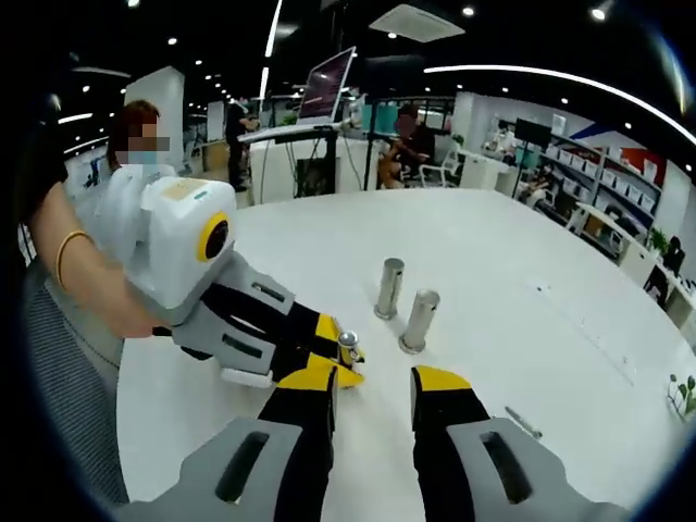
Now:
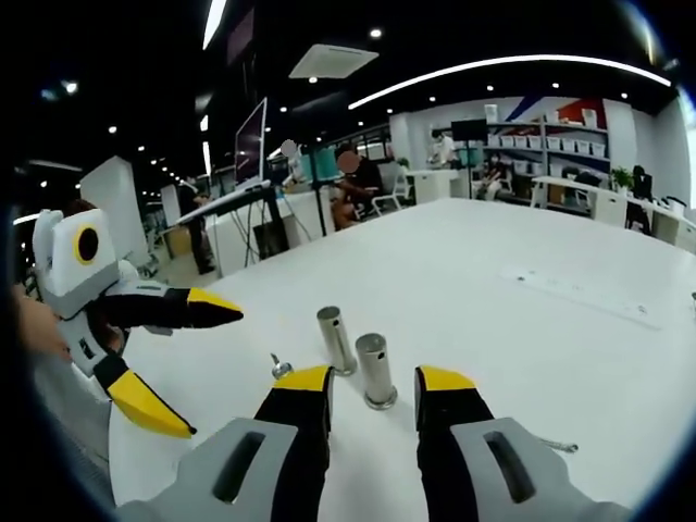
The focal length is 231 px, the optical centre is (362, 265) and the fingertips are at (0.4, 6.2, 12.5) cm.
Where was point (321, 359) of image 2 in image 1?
[364, 299]
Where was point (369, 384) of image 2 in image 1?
[409, 330]
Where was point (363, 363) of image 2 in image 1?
[416, 311]
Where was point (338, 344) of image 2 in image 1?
[392, 290]
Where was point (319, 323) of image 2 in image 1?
[383, 270]
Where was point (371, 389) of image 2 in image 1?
[408, 335]
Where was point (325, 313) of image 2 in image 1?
[391, 263]
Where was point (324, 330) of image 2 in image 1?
[385, 276]
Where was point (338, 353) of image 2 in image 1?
[388, 297]
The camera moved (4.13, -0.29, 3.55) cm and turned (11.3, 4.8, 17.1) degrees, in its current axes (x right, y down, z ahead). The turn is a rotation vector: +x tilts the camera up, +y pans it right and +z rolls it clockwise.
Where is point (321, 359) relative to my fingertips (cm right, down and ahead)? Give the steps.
Same point in image 1: (364, 299)
Lens distortion: too large to triangulate
Estimated depth: about 20.9 cm
Right of the camera: about -4.0 cm
Down from the camera: about 9.1 cm
From the fingertips = (right, down, depth) - fingertips = (-4.0, 9.1, 20.9) - (0.4, 6.2, 12.5) = (-4.4, 2.9, 8.4) cm
Between the fingers? no
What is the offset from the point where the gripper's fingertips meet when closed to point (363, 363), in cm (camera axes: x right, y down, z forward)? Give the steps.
Same point in image 1: (416, 311)
Lens distortion: small
Corrected for the turn = (416, 311) rotated by (-11.3, -4.8, -17.1) degrees = (417, 343)
Shift in x = 417 - 363 = 54 px
Pixels from centre = 417 - 362 = 55 px
Depth = (focal length * move right - pixels from centre * move ahead) / shift = (231 * 4.13 - 55 * 3.55) / 54 = (954.03 - 195.25) / 54 = 758.78 / 54 = 14.1 cm
Right of the camera: about 0.0 cm
Down from the camera: about 6.4 cm
From the fingertips = (right, down, depth) - fingertips = (0.0, 6.4, 14.1) - (0.4, 6.2, 12.5) = (-0.4, 0.2, 1.6) cm
Between the fingers? no
